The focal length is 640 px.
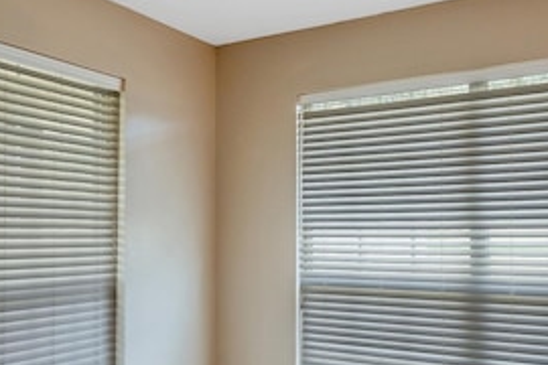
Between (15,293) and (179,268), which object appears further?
(179,268)

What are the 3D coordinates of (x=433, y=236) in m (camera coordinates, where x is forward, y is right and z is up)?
(3.57, 0.79, -0.30)

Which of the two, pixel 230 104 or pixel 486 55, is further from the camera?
pixel 230 104

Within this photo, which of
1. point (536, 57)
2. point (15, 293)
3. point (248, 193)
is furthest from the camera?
point (248, 193)

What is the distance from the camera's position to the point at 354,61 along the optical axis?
3.81 metres

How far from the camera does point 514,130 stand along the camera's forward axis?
3.46m

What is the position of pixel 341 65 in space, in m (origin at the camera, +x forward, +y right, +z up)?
(3.84, 0.34, 0.63)

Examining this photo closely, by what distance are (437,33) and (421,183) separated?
29.8 inches

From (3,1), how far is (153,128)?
1121 mm

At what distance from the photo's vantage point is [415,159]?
364 cm

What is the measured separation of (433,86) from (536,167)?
0.65m

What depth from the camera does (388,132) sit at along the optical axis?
12.2 ft

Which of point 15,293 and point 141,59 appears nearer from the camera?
point 15,293

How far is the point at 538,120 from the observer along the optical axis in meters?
3.42

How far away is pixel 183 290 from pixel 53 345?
1045mm

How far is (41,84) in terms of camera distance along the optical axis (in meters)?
2.89

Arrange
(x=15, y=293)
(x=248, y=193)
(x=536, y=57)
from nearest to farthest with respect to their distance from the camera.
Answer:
(x=15, y=293)
(x=536, y=57)
(x=248, y=193)

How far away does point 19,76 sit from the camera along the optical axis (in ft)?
9.08

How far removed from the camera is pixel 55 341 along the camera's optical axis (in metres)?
2.85

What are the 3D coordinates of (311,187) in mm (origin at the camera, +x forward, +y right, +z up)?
(3893, 195, -42)

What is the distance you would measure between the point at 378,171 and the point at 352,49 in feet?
2.25

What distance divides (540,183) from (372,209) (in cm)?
79

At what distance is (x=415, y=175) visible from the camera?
3.63 metres
